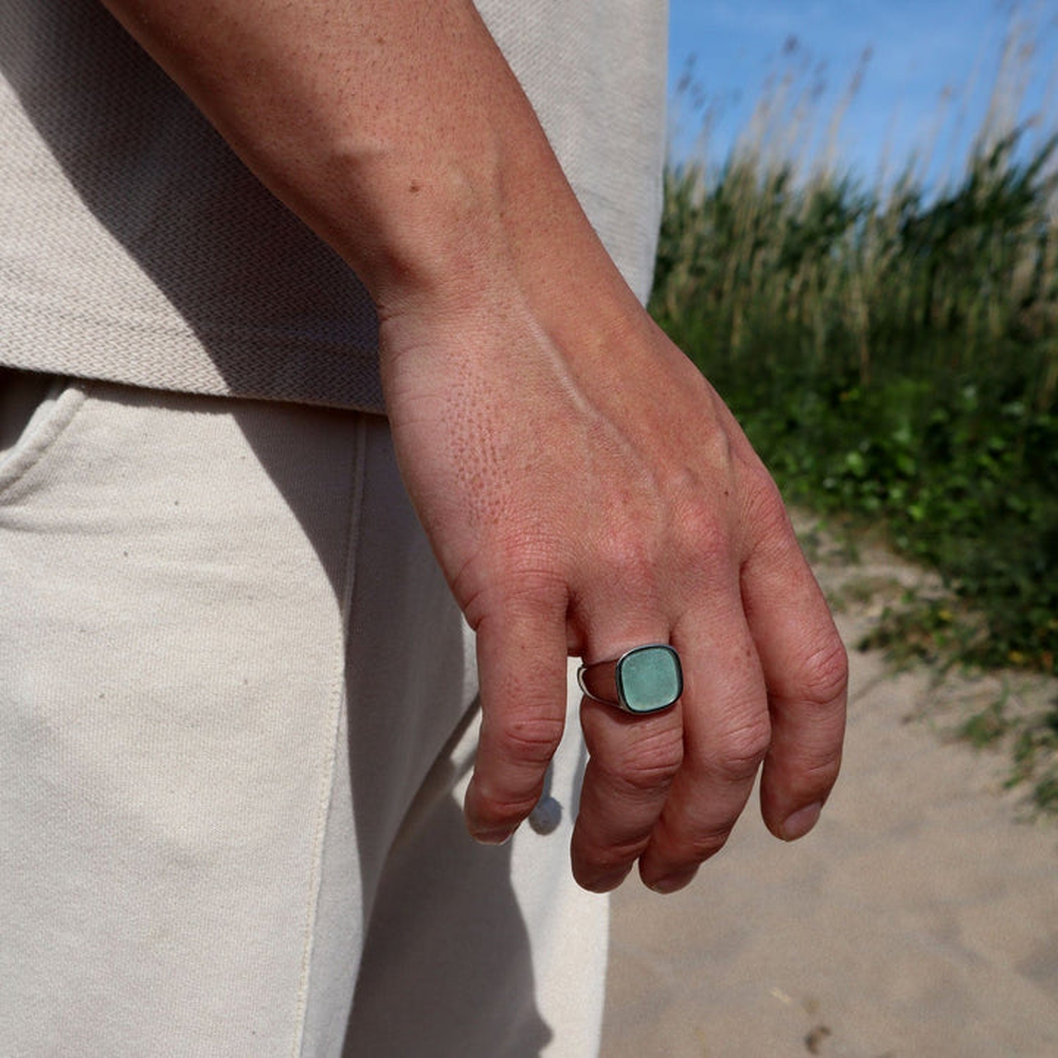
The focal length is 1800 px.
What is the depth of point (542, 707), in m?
0.367
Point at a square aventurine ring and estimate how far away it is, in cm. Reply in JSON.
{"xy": [635, 679], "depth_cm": 36.4}
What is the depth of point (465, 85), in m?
0.360
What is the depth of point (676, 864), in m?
0.399
